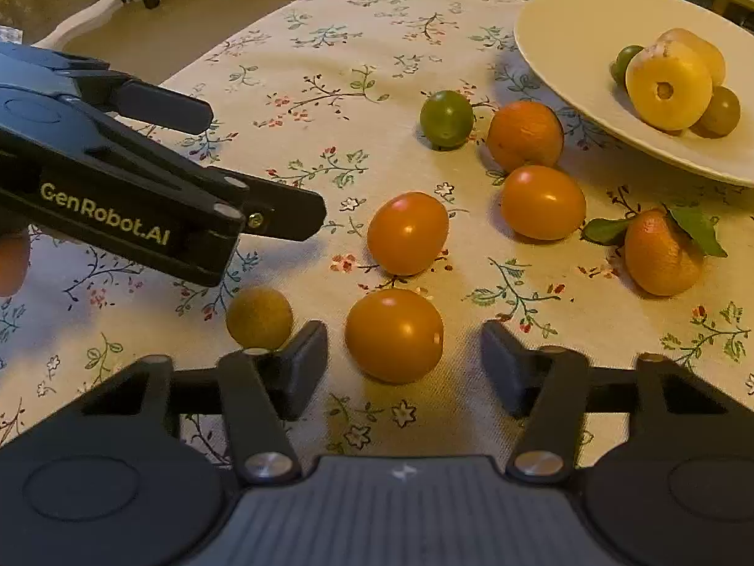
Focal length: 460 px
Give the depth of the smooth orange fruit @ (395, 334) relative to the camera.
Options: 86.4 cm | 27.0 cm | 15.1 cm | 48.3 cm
15.1 cm
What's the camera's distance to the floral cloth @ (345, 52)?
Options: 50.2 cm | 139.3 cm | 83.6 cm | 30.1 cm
30.1 cm
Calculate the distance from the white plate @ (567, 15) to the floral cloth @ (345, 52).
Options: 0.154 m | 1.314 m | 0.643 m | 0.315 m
0.154 m
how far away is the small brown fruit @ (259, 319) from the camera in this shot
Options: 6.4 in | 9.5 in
6.4 in
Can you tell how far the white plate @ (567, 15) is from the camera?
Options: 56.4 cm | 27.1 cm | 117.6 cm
27.1 cm
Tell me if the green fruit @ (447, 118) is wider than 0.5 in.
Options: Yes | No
Yes
